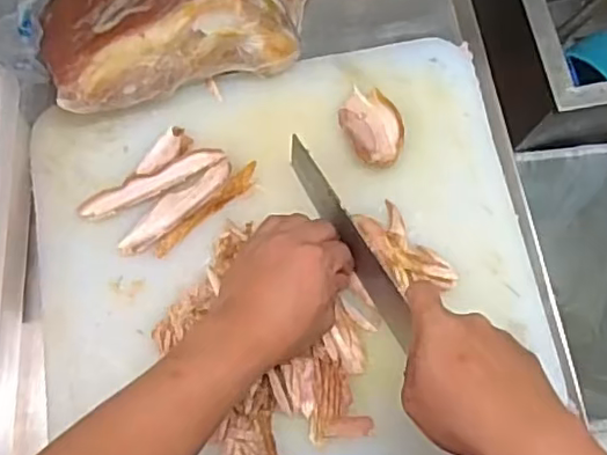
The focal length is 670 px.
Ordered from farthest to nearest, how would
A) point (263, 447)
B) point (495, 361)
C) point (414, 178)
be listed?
1. point (414, 178)
2. point (263, 447)
3. point (495, 361)

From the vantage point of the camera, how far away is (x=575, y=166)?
977 mm

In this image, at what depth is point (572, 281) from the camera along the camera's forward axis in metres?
1.218

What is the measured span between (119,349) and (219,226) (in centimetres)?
12.6

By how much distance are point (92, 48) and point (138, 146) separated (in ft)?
0.306

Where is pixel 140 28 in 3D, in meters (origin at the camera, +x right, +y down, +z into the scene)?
(-0.128, -0.156, 0.518)

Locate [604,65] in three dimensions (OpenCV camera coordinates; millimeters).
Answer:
(467, -254, 1056)

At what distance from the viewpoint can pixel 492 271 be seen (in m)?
0.550

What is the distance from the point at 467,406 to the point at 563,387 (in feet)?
0.567

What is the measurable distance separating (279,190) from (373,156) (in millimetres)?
83

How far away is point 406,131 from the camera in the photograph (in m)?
0.573

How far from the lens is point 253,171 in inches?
22.56

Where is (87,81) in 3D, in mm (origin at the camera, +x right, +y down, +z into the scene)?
(-170, -115, 520)

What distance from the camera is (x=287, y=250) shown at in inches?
18.47

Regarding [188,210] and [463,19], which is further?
[463,19]

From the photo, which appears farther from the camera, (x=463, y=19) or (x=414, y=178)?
(x=463, y=19)

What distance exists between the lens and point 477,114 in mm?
585

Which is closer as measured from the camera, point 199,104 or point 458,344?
point 458,344

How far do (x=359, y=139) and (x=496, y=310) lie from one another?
0.176m

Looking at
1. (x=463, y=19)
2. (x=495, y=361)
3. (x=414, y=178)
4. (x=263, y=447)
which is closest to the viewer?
(x=495, y=361)

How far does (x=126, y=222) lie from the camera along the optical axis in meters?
0.554

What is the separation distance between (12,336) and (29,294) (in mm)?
36

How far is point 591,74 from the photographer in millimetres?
1010
